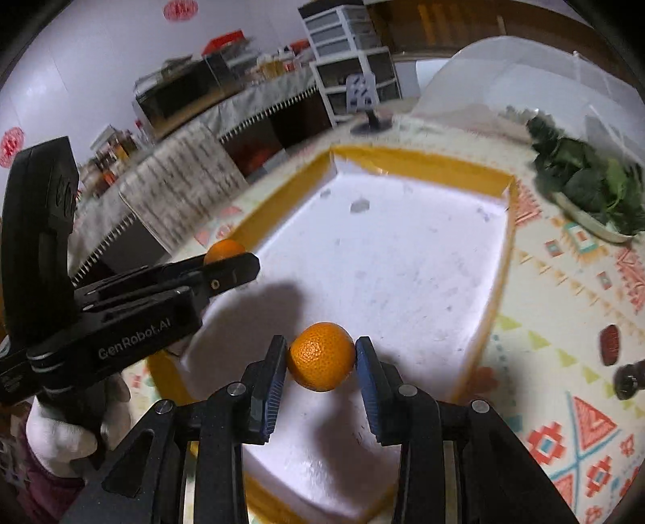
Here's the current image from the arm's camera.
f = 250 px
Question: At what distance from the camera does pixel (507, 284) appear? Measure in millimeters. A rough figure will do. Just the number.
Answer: 156

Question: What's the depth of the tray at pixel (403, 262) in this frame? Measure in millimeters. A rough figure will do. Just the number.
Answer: 199

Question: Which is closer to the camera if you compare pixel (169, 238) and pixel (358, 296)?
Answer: pixel (358, 296)

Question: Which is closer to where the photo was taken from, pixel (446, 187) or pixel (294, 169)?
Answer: pixel (446, 187)

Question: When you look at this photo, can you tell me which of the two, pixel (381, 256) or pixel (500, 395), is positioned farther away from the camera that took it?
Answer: pixel (381, 256)

